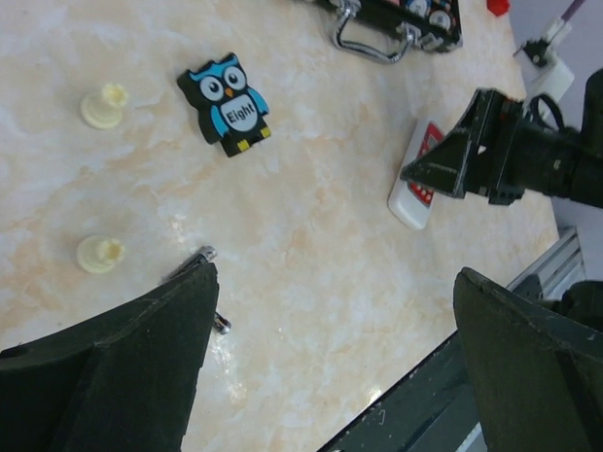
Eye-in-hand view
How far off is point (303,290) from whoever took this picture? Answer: Approximately 36.9 centimeters.
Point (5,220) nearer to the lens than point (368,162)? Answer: Yep
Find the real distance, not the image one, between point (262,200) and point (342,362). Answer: approx 16.7 centimeters
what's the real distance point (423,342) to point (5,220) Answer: It's about 39.4 centimeters.
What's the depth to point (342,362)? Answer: 38.8 centimeters, roughly.
